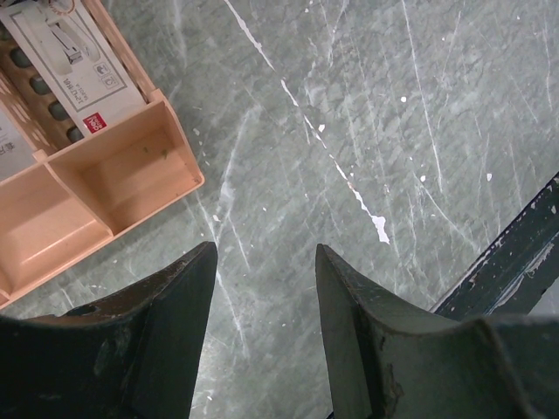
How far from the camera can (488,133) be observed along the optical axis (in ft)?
1.432

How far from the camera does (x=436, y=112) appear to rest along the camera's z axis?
40.9 centimetres

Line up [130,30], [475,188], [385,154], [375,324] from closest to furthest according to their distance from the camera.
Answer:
[375,324], [130,30], [385,154], [475,188]

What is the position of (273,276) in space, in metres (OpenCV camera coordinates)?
(-0.005, 0.065, 0.347)

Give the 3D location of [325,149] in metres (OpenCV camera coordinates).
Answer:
(0.050, -0.066, 0.362)

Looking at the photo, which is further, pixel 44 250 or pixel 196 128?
pixel 196 128

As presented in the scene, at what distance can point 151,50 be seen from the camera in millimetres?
305

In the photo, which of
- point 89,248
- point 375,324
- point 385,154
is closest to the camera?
point 375,324

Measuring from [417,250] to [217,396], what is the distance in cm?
27.2

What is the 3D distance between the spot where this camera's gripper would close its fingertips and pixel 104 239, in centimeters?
17.3

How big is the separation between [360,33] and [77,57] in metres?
0.281

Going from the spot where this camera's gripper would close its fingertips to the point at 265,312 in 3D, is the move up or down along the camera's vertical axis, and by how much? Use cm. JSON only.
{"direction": "down", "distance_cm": 8.3}

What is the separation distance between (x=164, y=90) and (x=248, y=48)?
9.2 cm

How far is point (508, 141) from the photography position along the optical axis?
1.473ft

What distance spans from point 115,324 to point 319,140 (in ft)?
1.055

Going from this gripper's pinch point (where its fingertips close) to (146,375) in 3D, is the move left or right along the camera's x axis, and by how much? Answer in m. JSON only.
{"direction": "left", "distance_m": 0.030}

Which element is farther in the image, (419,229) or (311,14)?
(419,229)

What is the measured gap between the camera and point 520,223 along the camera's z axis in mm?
459

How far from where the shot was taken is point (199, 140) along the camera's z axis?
0.320 m

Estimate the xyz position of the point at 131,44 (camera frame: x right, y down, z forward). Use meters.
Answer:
(-0.130, -0.148, 0.300)

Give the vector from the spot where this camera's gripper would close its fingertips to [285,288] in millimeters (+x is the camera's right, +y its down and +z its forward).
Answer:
(6, 60, 202)

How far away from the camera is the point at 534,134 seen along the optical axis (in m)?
0.465

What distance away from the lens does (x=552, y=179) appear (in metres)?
0.481

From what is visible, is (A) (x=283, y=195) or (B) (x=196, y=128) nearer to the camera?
(B) (x=196, y=128)

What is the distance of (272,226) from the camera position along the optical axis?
1.133ft

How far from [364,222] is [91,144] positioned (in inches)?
10.84

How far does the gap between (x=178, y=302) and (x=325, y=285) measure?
0.048m
